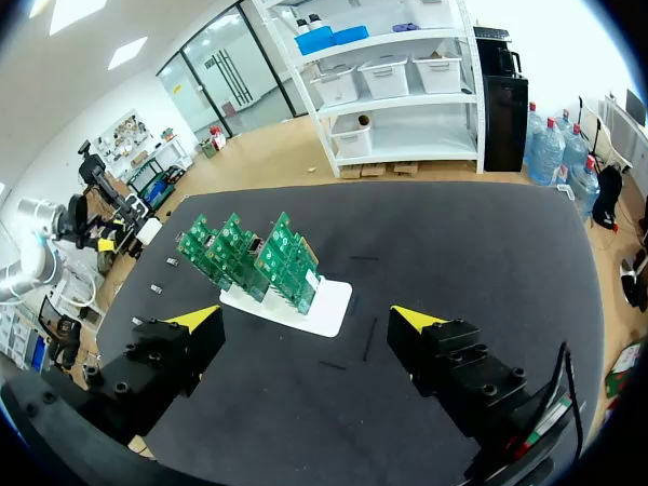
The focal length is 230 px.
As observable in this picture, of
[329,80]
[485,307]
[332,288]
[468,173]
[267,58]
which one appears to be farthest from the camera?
[267,58]

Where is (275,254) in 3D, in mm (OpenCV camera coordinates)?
(-46, 11, 216)

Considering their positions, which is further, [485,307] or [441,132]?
[441,132]

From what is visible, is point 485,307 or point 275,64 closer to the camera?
point 485,307

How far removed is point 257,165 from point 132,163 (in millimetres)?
2612

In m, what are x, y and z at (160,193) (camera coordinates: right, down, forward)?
(-2.721, -0.789, 3.031)

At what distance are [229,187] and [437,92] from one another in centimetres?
222.2

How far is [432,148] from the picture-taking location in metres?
1.336

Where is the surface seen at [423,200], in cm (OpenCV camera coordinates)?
(17.2, -7.1, 36.2)

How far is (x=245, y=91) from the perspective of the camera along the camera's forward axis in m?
2.876

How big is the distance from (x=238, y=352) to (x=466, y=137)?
179.1 centimetres

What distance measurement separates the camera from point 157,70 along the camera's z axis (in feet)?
8.462

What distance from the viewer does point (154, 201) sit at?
2.939 metres

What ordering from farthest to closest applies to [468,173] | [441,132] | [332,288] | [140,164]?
[140,164]
[441,132]
[468,173]
[332,288]

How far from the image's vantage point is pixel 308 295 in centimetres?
28.3

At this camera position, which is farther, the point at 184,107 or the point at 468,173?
the point at 184,107

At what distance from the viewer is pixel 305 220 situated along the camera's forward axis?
1.430 feet

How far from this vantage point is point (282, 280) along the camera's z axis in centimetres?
22.8

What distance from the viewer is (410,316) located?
0.093m

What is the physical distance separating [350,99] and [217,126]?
3.379 meters

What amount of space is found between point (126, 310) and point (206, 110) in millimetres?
4304

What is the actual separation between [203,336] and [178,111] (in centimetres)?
515.8

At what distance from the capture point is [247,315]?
33.9 cm
